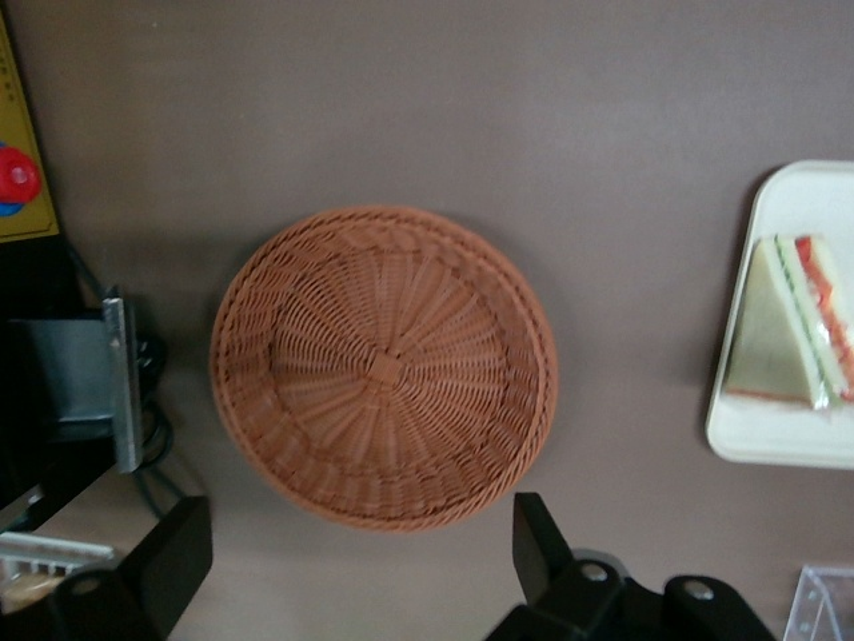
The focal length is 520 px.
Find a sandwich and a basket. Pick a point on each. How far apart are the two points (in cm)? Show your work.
Sandwich: pixel (793, 354), depth ≈ 42.0 cm
Basket: pixel (383, 361), depth ≈ 47.2 cm
Offset across the image ≈ 33.9 cm
Depth offset = 47.2 - 42.0 = 5.2 cm
Distance = √(offset across the image² + depth offset²) = √(33.9² + 5.2²) = 34.3 cm
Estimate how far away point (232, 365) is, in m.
0.448
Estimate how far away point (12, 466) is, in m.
0.412
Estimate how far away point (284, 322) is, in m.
0.467
